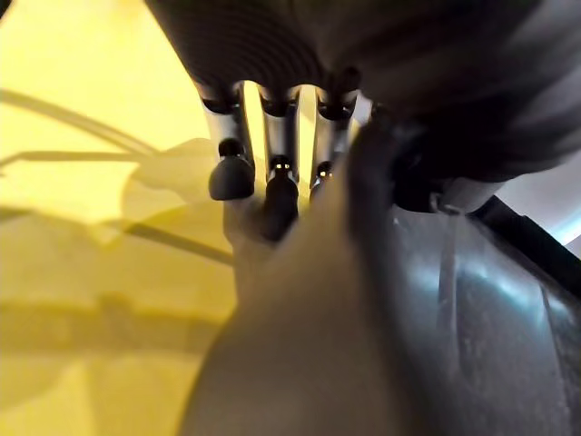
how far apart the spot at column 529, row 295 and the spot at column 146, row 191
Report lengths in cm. About 17.2 cm.
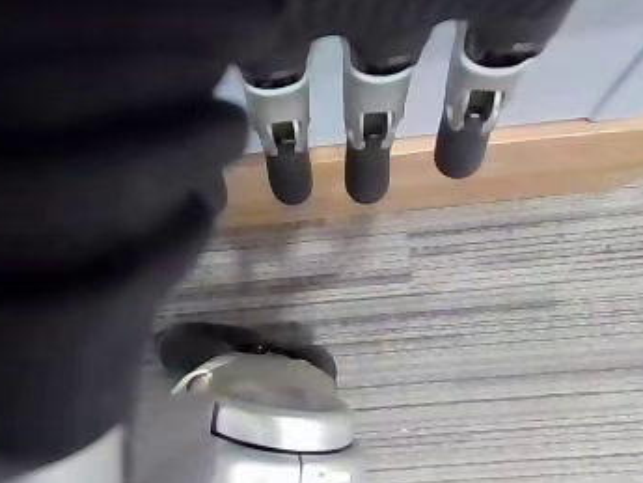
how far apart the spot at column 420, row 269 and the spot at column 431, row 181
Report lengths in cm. About 13.0 cm.
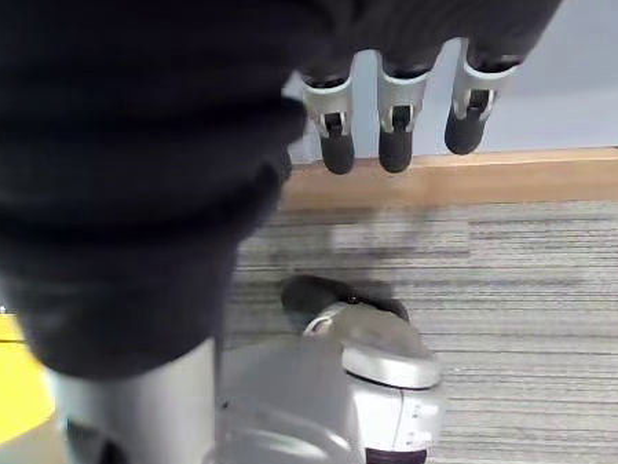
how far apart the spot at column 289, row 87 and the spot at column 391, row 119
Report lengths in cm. About 4.2 cm.
